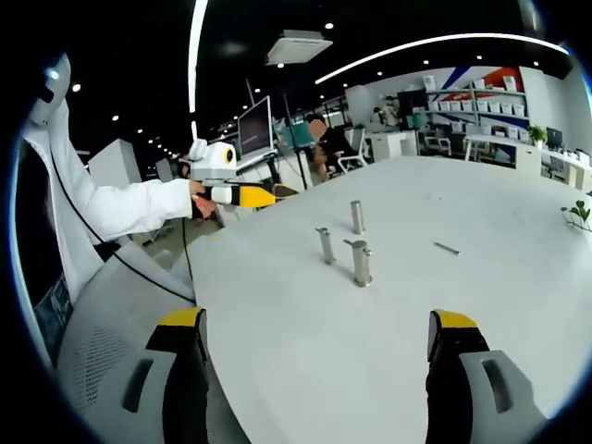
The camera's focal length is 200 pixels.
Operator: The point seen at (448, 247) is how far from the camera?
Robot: About 26.9 cm.
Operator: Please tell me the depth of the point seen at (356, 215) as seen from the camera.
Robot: About 36.9 cm.
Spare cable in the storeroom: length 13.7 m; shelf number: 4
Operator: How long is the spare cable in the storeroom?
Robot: 13.7 m
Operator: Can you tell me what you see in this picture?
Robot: A wide-angle view over a white table shows a few upright metal cylinders and a small metal rod lying flat, with open gripper fingers in the foreground, a white-sleeved arm with a yellow and black tool at the left, and shelves and desks behind.
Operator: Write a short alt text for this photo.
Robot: Small metal cylinders stand on a white table in an office, with a person in white reaching in from the left.
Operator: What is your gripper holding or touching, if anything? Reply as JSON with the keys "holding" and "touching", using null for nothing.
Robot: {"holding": null, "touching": null}
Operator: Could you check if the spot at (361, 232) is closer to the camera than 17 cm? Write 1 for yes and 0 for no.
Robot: 0
